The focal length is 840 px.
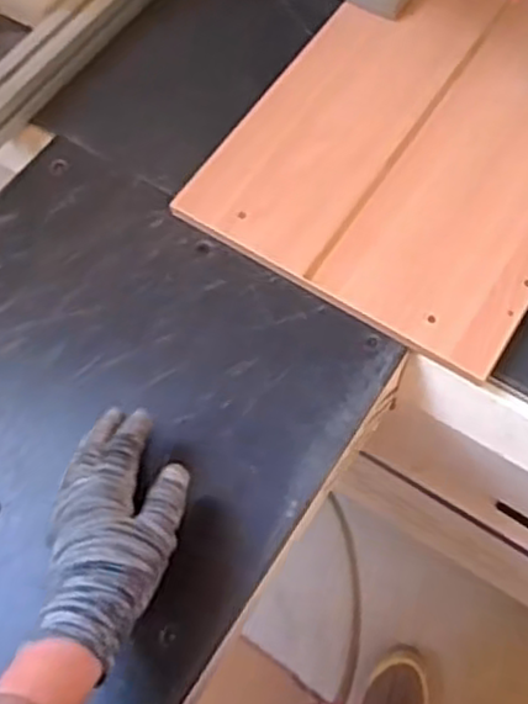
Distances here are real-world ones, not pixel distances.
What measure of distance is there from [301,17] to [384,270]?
307 mm

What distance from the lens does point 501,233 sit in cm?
70.3

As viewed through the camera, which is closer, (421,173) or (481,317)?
(481,317)

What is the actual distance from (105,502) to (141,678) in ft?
0.440

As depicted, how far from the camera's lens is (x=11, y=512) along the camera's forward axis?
68.2cm

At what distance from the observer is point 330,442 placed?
66.5 cm

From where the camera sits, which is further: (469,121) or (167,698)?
(469,121)

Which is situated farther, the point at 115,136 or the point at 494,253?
the point at 115,136

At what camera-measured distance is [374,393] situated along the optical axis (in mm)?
680

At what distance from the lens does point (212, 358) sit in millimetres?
710

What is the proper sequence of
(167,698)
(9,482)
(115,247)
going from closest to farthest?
(167,698) → (9,482) → (115,247)

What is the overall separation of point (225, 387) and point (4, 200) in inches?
11.22

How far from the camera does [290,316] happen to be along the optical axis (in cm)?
71.1

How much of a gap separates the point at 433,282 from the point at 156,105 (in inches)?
12.92

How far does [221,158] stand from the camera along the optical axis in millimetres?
772

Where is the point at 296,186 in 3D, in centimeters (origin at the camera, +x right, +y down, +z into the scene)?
(3.1, -15.2, 74.4)

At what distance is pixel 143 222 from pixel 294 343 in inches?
7.31

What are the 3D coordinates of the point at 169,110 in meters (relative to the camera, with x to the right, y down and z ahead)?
(-0.089, -0.236, 0.801)

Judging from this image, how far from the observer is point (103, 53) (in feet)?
2.749

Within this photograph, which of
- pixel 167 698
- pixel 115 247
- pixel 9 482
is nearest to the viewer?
pixel 167 698

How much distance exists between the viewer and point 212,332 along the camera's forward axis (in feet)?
2.353

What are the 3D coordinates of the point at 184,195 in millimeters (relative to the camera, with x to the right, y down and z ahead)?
(-69, -145, 758)

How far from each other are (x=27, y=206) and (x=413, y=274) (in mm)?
359
